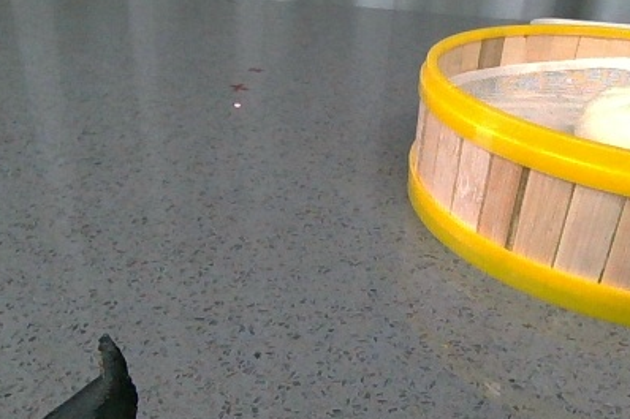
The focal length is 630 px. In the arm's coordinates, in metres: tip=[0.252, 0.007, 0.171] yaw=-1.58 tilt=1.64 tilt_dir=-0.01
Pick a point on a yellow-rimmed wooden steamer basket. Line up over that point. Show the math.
Yellow-rimmed wooden steamer basket: at (616, 234)
Going straight down, the gripper lands: below the picture
Error right in the picture ≈ 0.093 m
Error up in the picture ≈ 0.125 m
Picture right, in the arm's axes = (cos(yaw), sin(yaw)) = (cos(-1.58), sin(-1.58)) = (-0.009, -1.000)
Picture up, in the arm's axes = (-sin(yaw), cos(yaw)) = (1.000, -0.009)
Move = error right * picture right + error up * picture up = 0.093 * (-0.009, -1.000) + 0.125 * (1.000, -0.009) = (0.124, -0.094) m
Target = tip + move = (0.252, 0.007) + (0.124, -0.094) = (0.376, -0.087) m
Length of the move = sqrt(0.124^2 + (-0.094)^2) = 0.156 m
Lined up before moving (within 0.02 m)? 0.156 >= 0.02, so no
